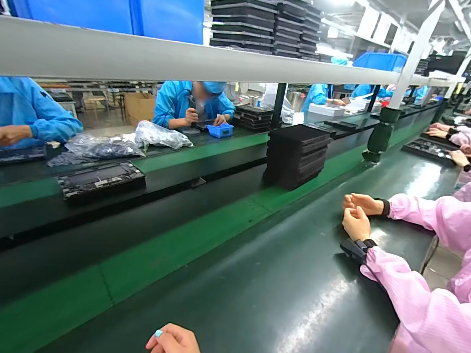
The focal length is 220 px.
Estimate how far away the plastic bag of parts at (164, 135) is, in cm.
116.1
